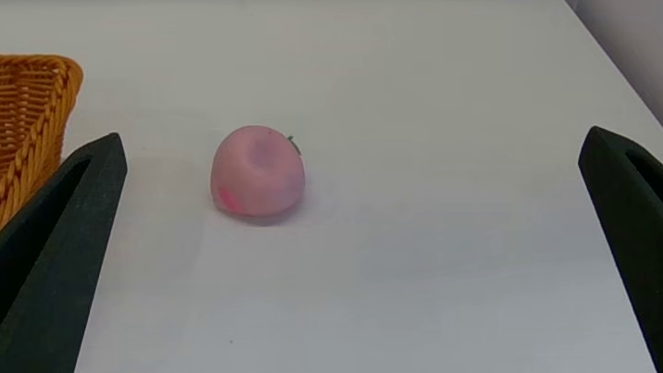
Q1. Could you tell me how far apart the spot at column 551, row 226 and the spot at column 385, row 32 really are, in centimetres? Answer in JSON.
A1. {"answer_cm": 28.2}

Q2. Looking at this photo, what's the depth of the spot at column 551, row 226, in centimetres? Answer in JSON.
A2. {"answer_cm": 38.8}

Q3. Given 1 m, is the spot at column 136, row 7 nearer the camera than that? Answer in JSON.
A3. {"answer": true}

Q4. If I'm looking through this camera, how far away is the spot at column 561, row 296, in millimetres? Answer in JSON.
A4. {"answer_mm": 344}

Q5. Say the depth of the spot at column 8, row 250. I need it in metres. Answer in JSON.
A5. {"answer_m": 0.087}

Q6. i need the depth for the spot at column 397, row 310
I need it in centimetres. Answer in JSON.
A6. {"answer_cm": 33.7}

